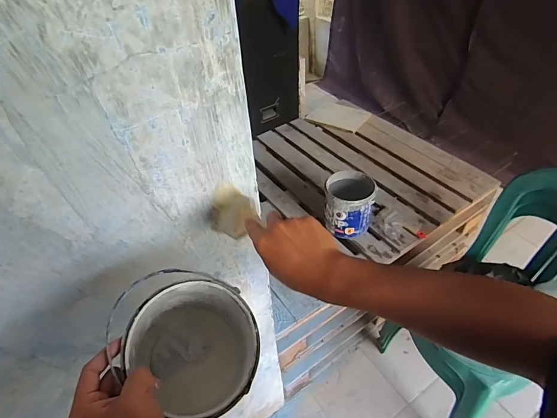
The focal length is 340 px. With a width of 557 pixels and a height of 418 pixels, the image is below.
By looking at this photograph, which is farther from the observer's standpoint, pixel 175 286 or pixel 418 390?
pixel 418 390

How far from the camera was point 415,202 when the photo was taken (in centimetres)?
139.8

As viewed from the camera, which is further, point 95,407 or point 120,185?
point 120,185

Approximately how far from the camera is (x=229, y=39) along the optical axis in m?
0.41

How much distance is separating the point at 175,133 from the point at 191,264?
256 millimetres

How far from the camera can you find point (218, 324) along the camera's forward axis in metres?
0.54

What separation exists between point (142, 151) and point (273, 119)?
1.49 meters

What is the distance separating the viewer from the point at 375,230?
1.30m

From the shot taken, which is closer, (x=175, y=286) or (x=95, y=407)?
(x=95, y=407)

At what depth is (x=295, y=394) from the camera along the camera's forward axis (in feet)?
4.67

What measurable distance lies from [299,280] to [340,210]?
0.83 m

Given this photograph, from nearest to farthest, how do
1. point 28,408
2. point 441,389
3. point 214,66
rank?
point 214,66
point 28,408
point 441,389

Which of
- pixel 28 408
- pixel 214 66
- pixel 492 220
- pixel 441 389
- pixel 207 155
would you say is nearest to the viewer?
pixel 214 66

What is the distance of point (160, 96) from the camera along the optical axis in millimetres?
403

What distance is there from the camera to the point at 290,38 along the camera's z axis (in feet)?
5.27

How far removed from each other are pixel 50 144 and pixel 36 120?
0.096ft

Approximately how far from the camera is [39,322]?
1.611 feet

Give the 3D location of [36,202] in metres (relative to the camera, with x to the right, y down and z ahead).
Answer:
(-0.289, -0.008, 0.393)

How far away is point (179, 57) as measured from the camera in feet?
1.27

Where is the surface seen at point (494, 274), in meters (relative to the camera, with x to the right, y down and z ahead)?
(0.692, 0.210, 1.098)

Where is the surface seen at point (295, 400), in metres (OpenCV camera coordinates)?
(0.070, 0.806, 1.416)

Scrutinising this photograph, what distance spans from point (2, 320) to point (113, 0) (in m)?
0.44

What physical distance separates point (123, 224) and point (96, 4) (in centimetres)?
27.3
